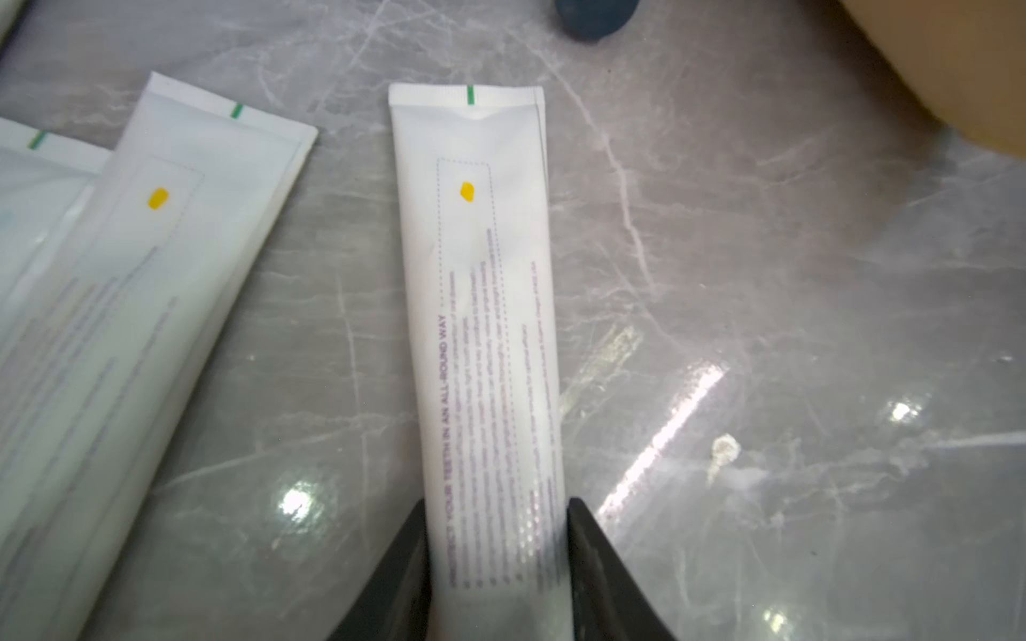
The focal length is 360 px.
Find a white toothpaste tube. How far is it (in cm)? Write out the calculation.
Pixel: (478, 278)
Endpoints: (413, 366), (557, 357)
Span in the image = √((557 − 413)² + (366 − 357)²) = 144 px
Real span ≈ 3.8 cm
Distance = focal length × real span / span in the image = 360 × 3.8 / 144 = 9.5 cm
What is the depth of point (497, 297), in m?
0.096
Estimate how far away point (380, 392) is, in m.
0.102
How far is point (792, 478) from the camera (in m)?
0.107
